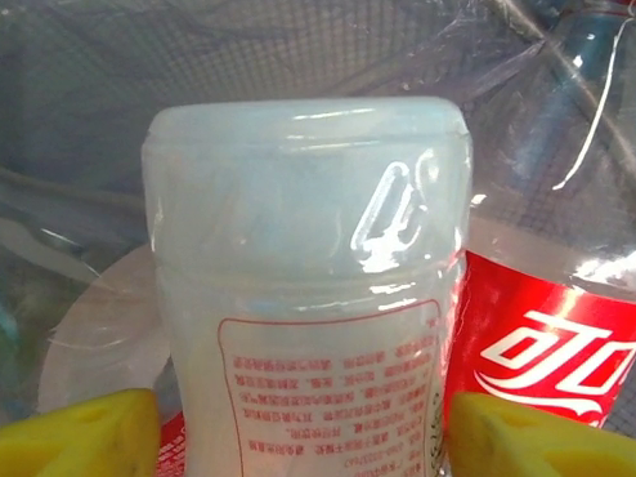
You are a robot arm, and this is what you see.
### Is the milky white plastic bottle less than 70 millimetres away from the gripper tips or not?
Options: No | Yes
Yes

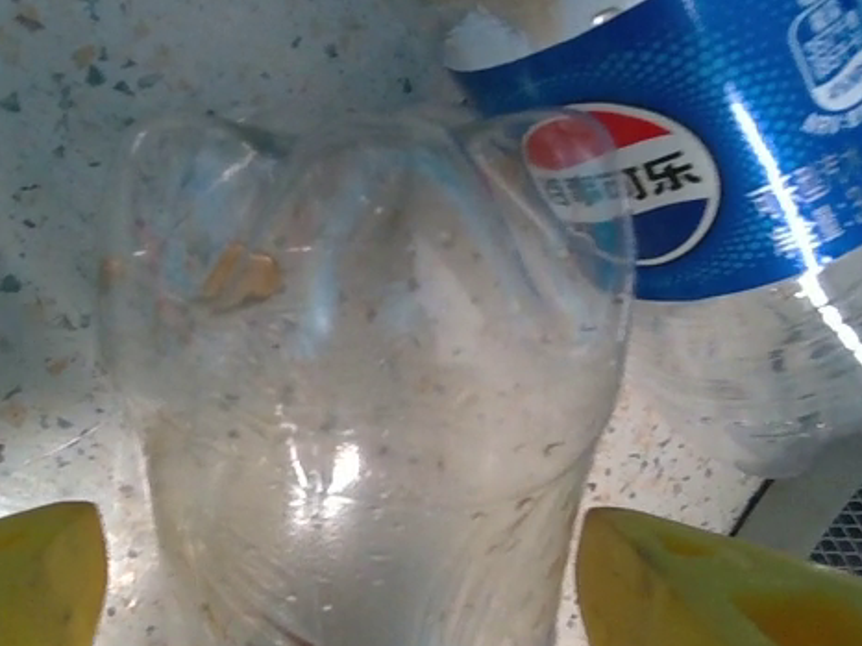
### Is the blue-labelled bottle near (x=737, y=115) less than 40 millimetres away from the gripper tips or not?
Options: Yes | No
No

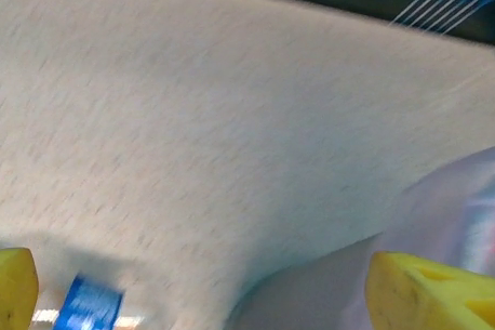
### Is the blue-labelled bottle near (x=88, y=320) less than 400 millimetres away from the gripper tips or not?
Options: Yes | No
Yes

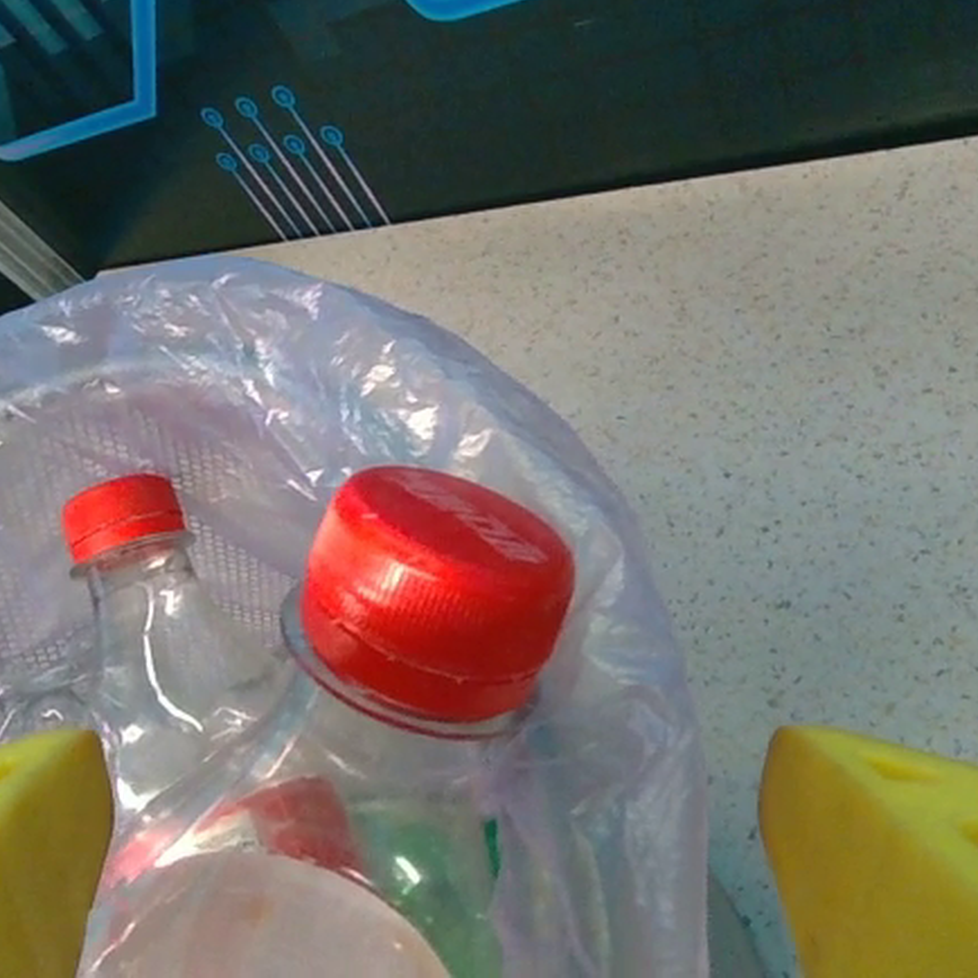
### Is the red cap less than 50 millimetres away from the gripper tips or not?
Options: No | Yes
Yes

